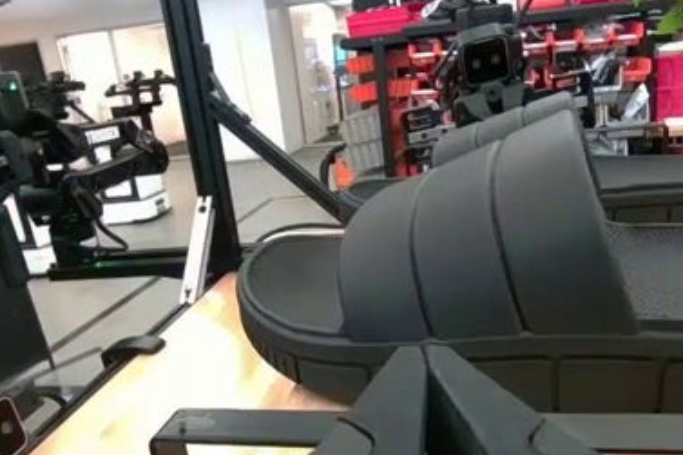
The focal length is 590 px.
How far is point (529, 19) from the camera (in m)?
1.97
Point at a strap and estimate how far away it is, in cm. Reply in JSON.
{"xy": [475, 251], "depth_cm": 16.5}
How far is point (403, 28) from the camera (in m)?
2.24
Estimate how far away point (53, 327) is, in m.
2.69
